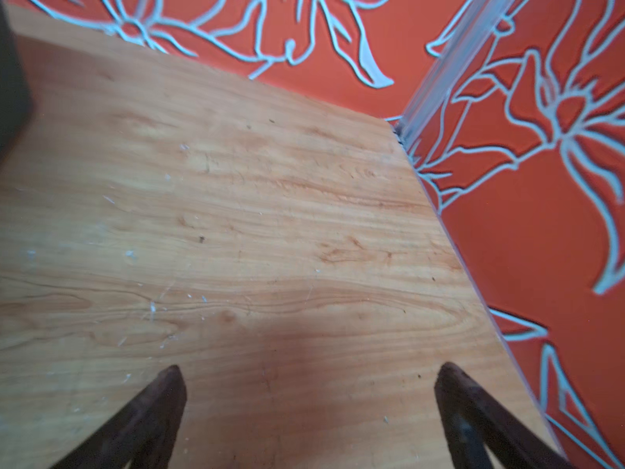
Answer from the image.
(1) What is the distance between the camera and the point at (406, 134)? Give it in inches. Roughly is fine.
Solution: That's 20 in.
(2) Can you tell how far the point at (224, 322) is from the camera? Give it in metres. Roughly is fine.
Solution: I'd estimate 0.18 m.
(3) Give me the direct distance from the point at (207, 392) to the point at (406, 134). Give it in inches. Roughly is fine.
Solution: That's roughly 20 in.
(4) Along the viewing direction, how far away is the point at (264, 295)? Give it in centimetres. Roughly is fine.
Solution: Roughly 20 cm.
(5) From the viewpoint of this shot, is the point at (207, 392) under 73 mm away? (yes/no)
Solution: No
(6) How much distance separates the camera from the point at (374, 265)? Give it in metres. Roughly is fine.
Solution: It's roughly 0.26 m from the lens.
